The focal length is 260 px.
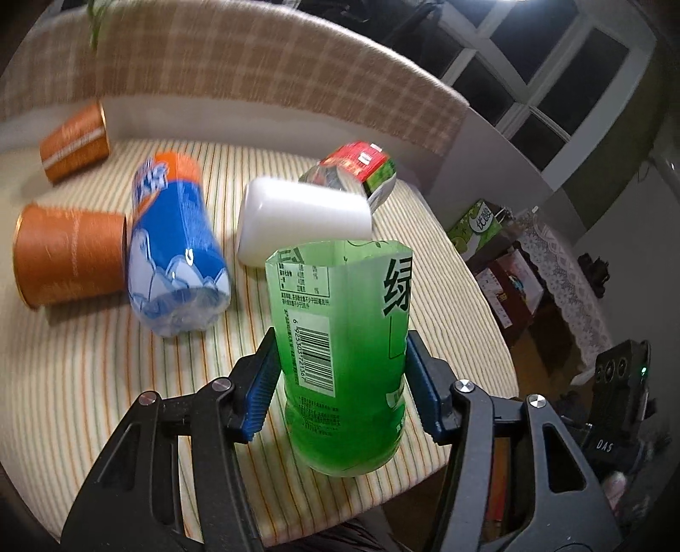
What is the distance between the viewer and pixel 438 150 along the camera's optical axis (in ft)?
1.540

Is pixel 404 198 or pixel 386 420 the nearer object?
pixel 386 420

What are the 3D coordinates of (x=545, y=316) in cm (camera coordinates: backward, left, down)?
(-96.8, -99.8, 21.7)

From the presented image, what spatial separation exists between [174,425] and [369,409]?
7.0cm

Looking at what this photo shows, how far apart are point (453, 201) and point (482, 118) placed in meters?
0.279

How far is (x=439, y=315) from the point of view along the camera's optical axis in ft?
0.945

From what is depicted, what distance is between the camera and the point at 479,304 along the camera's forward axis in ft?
1.125

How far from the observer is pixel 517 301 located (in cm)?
60.6

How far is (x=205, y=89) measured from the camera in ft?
0.745

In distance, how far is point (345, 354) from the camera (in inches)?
3.22

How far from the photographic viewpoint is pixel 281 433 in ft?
0.478

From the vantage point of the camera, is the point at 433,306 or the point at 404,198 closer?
the point at 433,306

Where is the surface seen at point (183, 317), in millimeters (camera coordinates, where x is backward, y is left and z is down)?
(-134, 92, 27)

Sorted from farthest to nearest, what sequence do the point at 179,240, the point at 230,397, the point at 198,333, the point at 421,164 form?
the point at 421,164 → the point at 198,333 → the point at 179,240 → the point at 230,397

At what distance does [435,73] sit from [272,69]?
126.5cm

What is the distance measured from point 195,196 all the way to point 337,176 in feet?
0.416

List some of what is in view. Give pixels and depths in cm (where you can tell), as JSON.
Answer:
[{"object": "translucent green cut-bottle cup", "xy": [344, 348], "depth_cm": 8.1}, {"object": "white plastic cup", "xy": [302, 221], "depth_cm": 17.9}, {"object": "striped yellow tablecloth", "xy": [106, 382]}, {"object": "blue-and-orange cut-bottle cup", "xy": [174, 251], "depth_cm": 12.1}]

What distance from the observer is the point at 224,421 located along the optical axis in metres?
0.062
